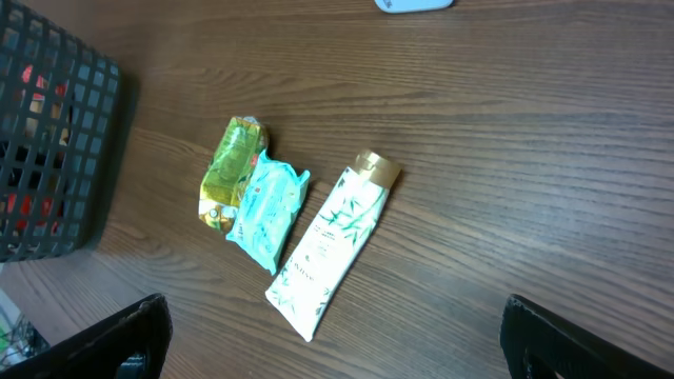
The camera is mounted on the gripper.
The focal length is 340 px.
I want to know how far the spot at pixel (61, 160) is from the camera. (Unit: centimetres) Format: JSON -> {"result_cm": 52.4}
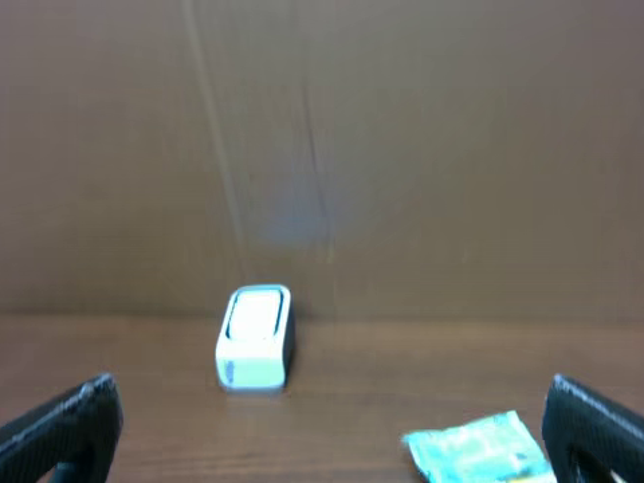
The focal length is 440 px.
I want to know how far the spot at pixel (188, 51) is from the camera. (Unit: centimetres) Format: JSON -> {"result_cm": 58.6}
